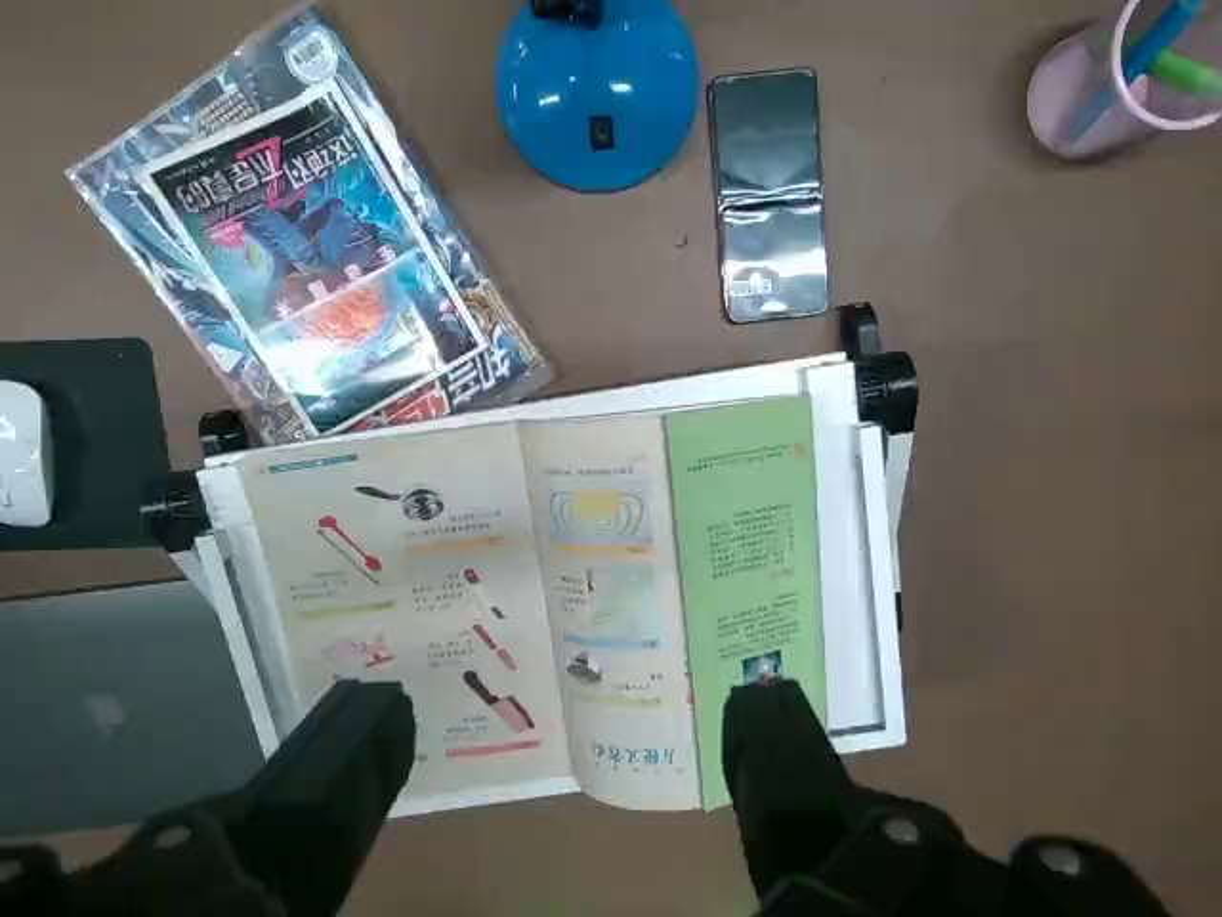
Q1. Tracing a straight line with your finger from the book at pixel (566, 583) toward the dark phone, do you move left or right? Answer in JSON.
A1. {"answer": "right"}

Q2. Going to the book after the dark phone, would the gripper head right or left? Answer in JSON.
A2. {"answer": "left"}

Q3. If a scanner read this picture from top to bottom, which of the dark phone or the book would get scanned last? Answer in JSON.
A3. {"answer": "the book"}

